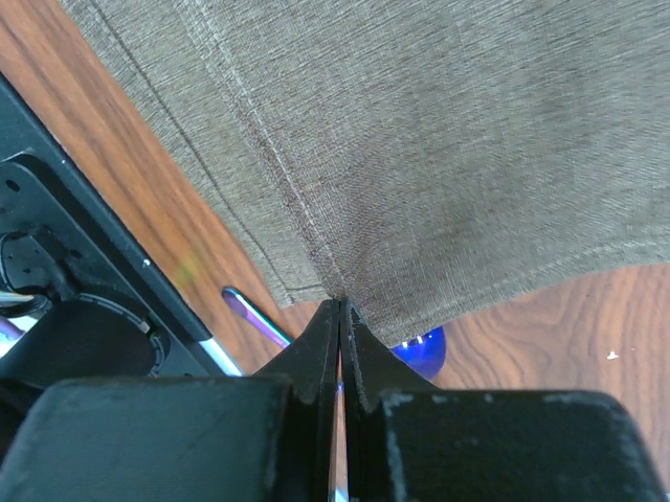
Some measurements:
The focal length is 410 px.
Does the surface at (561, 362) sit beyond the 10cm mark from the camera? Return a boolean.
True
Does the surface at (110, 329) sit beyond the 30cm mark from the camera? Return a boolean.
False
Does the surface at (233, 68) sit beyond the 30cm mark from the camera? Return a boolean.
False
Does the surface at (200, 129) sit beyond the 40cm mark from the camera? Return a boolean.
False
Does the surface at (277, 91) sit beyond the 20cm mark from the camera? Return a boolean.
False
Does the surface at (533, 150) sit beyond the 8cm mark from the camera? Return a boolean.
True
